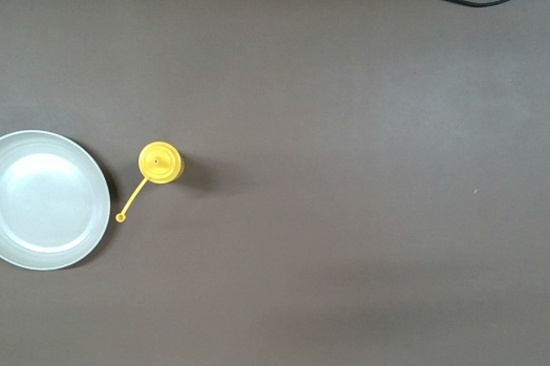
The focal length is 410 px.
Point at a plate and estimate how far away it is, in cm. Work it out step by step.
Location: (36, 190)
Edge pixels: (37, 130), (37, 268)
Apparent size = 268 - 130 = 138 px
True size ≈ 19.7 cm
Distance = focal length · true size / apparent size = 410 · 19.7 / 138 = 58.5 cm
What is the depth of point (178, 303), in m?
0.64
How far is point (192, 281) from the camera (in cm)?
63.2
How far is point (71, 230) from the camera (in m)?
0.60
